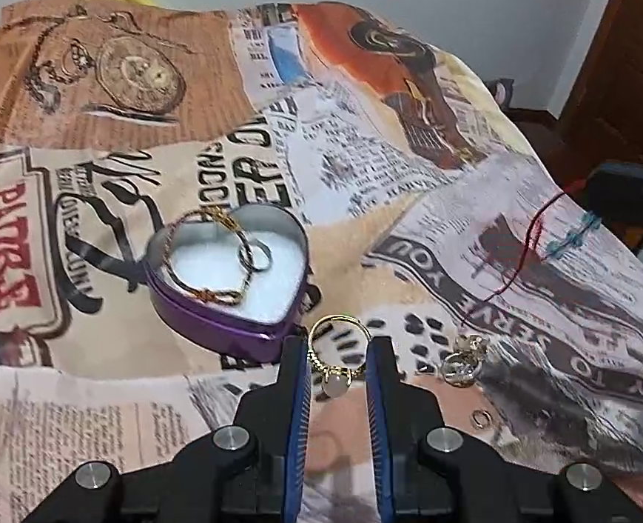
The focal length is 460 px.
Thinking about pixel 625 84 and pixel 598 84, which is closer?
pixel 625 84

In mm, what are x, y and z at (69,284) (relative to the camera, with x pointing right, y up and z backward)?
(-163, -16, -261)

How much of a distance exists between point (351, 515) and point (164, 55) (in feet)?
2.015

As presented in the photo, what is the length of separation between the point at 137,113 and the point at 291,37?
1.154 ft

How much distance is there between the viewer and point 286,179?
0.363 metres

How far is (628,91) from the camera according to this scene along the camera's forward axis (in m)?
1.598

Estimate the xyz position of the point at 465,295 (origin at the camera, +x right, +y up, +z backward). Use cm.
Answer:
(9.1, -2.2, -27.8)

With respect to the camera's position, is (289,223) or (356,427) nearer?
(356,427)

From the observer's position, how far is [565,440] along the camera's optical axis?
0.617ft

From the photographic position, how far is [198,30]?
2.191 ft

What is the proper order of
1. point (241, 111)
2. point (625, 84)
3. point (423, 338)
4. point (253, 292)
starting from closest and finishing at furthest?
point (423, 338) < point (253, 292) < point (241, 111) < point (625, 84)

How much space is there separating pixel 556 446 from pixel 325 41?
27.86 inches

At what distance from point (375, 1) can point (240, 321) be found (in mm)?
1530

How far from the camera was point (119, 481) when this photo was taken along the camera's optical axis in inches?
2.71

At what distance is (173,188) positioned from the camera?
324 mm

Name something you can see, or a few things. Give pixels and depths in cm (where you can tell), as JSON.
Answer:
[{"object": "purple heart-shaped tin", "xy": [229, 272], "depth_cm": 26.6}, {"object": "gold ring", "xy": [333, 353]}, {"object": "bed cover", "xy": [44, 427], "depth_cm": 18.5}, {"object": "red cord", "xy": [529, 242]}]

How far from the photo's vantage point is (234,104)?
1.908ft

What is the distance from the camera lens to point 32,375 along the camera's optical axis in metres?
0.204
